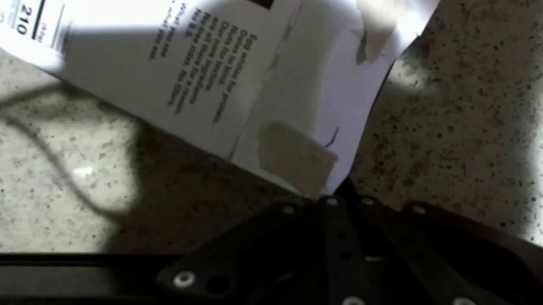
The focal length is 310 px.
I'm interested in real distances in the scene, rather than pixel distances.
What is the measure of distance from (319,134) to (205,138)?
48 mm

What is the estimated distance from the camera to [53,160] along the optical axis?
21.0 centimetres

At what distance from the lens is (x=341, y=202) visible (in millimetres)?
128

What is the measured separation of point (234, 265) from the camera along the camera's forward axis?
92mm

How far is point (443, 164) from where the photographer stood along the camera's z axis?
0.589ft

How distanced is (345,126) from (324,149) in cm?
1.3

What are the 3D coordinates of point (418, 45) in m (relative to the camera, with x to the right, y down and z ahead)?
(0.081, -0.061, 0.176)

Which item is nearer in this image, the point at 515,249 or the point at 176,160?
the point at 515,249

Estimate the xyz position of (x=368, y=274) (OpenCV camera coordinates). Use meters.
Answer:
(0.024, 0.031, 0.079)

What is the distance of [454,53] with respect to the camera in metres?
0.174

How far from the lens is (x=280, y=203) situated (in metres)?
0.122

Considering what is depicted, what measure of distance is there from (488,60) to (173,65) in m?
0.166

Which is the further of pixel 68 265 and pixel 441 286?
pixel 68 265

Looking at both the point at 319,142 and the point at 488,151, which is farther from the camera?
the point at 488,151

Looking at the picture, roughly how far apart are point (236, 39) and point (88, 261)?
181mm

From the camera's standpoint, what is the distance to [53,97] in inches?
8.15

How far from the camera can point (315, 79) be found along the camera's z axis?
12.6 centimetres

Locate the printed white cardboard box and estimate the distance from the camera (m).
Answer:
(225, 80), 0.129 m
